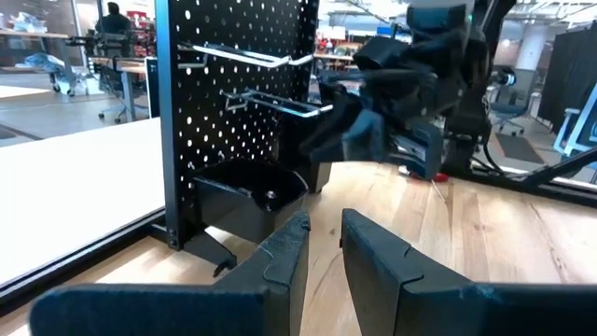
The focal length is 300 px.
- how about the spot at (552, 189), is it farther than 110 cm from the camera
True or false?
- False
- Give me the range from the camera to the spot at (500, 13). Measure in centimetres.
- I'd estimate 50.1 cm.
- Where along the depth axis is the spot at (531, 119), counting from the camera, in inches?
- Roughly 165.3 in.
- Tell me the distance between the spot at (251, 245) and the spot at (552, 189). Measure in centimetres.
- Straight line: 61.9 cm.
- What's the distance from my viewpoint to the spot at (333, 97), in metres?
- I'd say 0.352 m.
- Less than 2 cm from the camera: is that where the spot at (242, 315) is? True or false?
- False
